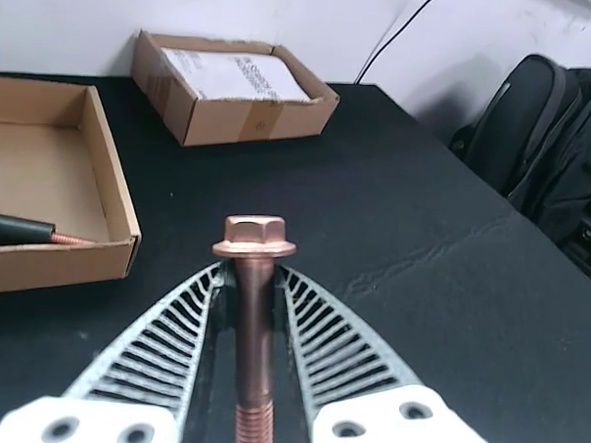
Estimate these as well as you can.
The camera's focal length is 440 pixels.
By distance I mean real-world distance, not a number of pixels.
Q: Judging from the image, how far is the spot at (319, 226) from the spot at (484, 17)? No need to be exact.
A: Approximately 67 cm.
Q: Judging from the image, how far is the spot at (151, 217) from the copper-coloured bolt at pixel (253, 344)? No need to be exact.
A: Approximately 22 cm.
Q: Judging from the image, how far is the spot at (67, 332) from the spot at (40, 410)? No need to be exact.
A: Approximately 18 cm.
